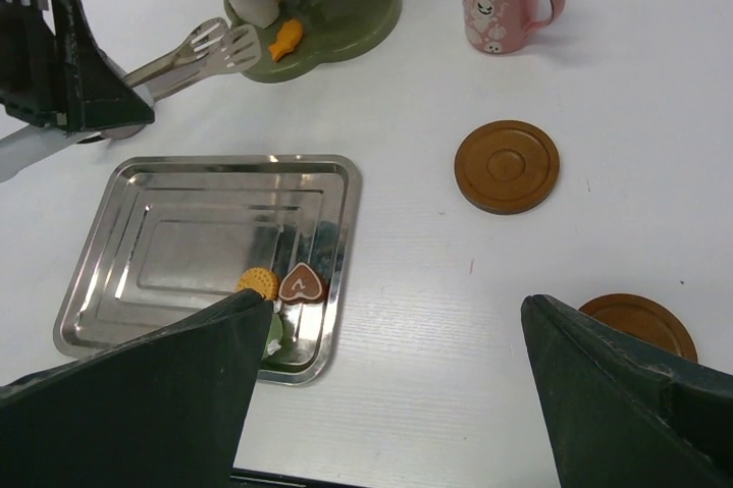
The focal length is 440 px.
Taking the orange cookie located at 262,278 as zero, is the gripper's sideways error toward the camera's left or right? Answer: right
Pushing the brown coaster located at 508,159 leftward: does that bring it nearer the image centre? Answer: yes
